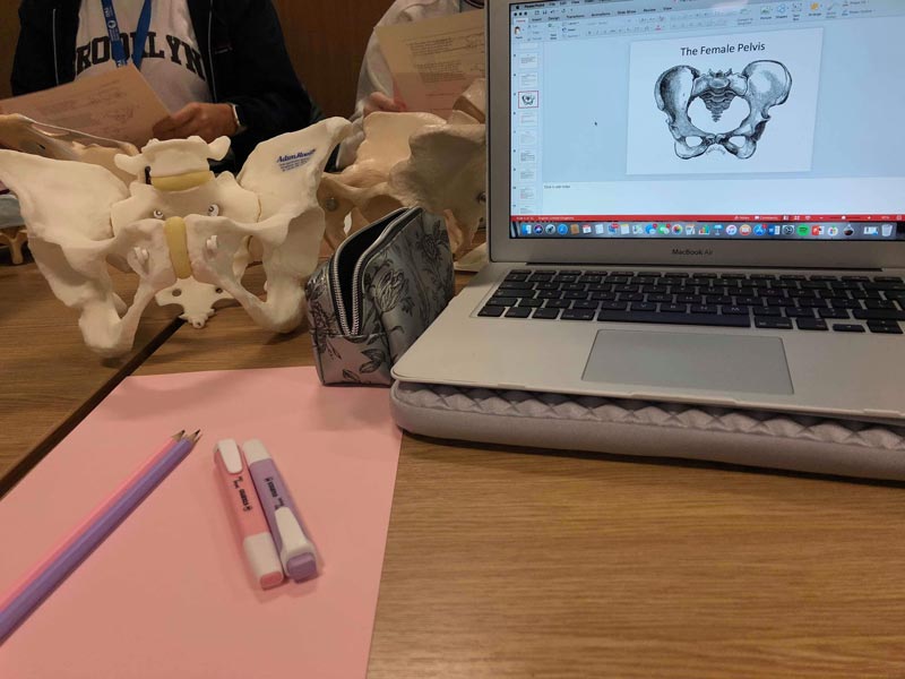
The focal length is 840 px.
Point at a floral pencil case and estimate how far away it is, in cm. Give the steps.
Pixel: (379, 295)
Edges: (322, 381), (431, 216)
Size in the image = √((431 − 322)² + (381 − 216)²) = 198 px
Actual size ≈ 12.5 cm
Depth = focal length × actual size ÷ size in the image = 840 × 12.5 ÷ 198 = 53.0 cm
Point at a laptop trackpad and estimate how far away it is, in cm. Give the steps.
Pixel: (690, 360)
Edges: (591, 355), (787, 367)
Size in the image = √((787 − 591)² + (367 − 355)²) = 196 px
Actual size ≈ 11.1 cm
Depth = focal length × actual size ÷ size in the image = 840 × 11.1 ÷ 196 = 47.6 cm
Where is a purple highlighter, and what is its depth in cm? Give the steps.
Pixel: (281, 514)
Edges: (251, 439), (307, 578)
Size in the image = √((307 − 251)² + (578 − 439)²) = 150 px
Actual size ≈ 7.3 cm
Depth = focal length × actual size ÷ size in the image = 840 × 7.3 ÷ 150 = 40.9 cm
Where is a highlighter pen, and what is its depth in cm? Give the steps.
Pixel: (248, 515)
Edges: (222, 440), (273, 586)
Size in the image = √((273 − 222)² + (586 − 440)²) = 155 px
Actual size ≈ 7.6 cm
Depth = focal length × actual size ÷ size in the image = 840 × 7.6 ÷ 155 = 41.2 cm
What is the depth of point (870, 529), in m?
0.40
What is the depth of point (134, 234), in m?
0.56
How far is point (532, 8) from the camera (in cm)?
59.3
